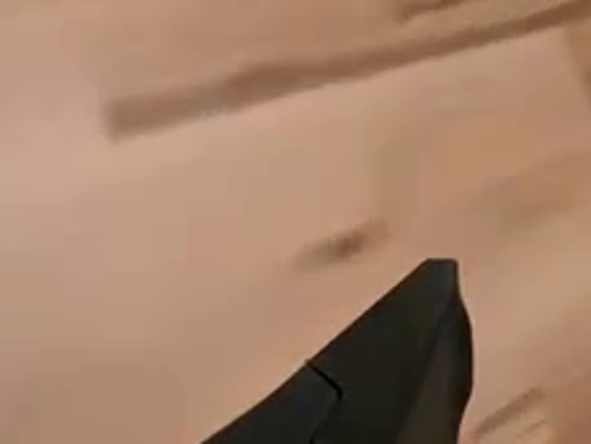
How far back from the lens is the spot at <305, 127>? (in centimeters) 26.4
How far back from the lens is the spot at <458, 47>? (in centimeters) 28.6
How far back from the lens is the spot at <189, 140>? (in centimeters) 25.4
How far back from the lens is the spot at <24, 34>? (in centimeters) 24.5
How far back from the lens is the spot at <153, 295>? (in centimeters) 24.4
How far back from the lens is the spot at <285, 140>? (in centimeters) 26.2
